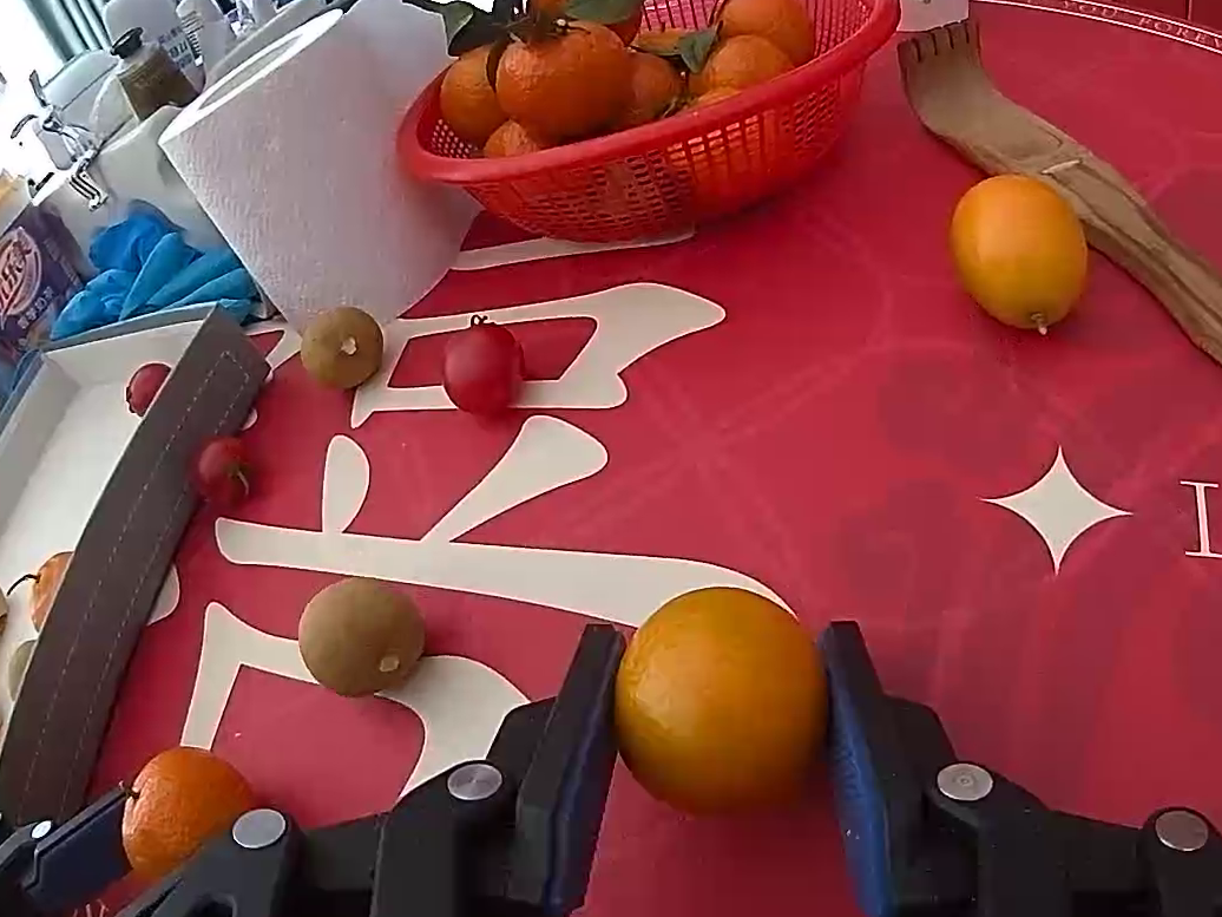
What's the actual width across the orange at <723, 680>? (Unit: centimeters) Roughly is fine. Maybe 3 cm.
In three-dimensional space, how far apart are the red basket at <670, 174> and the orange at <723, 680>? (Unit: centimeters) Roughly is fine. Around 14 cm.
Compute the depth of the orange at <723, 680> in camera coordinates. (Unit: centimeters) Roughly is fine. Maybe 9 cm.
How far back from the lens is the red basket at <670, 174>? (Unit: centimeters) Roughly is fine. Close to 18 cm.
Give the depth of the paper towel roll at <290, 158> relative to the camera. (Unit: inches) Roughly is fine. Estimated at 7 in.
